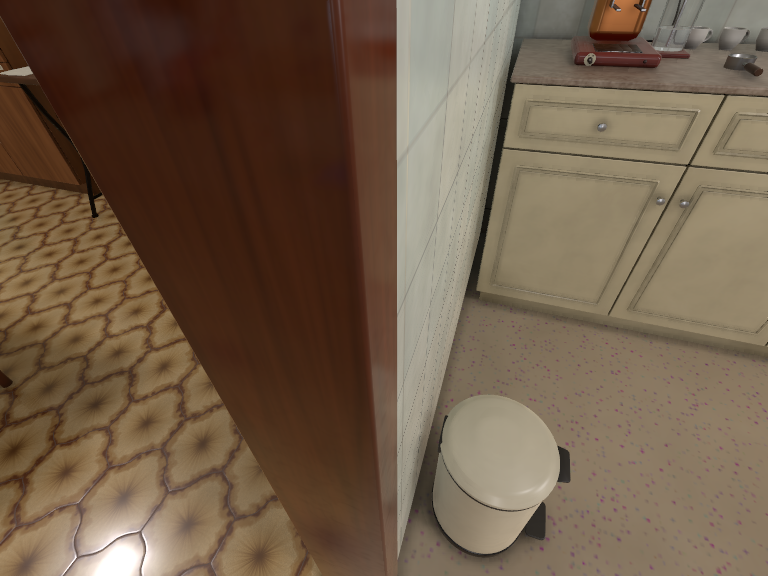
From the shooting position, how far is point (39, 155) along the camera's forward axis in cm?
232.2

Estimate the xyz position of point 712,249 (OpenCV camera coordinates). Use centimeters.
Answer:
(101.0, -11.8, 114.9)

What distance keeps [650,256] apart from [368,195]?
1364 millimetres

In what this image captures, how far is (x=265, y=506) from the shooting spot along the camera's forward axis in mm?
1057

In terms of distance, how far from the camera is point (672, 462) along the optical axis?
1.119m

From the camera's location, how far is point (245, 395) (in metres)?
0.361

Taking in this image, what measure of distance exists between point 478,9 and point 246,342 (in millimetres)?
484

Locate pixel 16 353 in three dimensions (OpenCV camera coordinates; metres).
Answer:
(-1.473, 0.262, 1.497)

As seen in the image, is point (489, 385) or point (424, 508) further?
point (489, 385)

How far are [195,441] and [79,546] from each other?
35.0 centimetres

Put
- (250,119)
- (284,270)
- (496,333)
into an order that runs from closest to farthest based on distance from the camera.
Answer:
(250,119), (284,270), (496,333)

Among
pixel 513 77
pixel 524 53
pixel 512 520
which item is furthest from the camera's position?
pixel 524 53

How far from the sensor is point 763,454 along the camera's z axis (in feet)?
3.708

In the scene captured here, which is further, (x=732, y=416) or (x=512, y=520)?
(x=732, y=416)

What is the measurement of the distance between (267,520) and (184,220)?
107.6 centimetres

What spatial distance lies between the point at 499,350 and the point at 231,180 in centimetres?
139.5

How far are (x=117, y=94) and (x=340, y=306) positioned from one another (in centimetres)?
15.4

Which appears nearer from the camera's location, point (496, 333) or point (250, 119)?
point (250, 119)

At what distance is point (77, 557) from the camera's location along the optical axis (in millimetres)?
977

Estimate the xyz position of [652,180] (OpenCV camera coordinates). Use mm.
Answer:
(776, -311, 1079)

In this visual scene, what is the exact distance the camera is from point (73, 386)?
137.3 centimetres

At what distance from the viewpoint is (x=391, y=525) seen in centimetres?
59.0

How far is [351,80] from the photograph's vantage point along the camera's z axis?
0.479 feet
